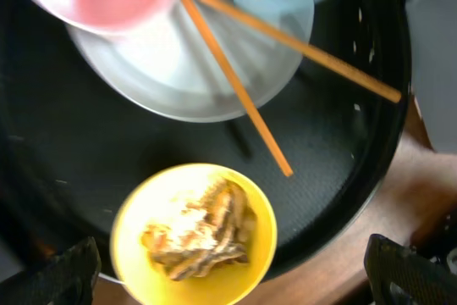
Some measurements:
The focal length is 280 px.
Which way should the shallow black tray at x=73, y=144 slide to get farther from the centre of the photo, left or right?
Answer:
left
Compared with the spot now at the image centre, does the pink cup at x=107, y=17 slip out of the picture earlier or later when the camera turns right?
Answer:
earlier
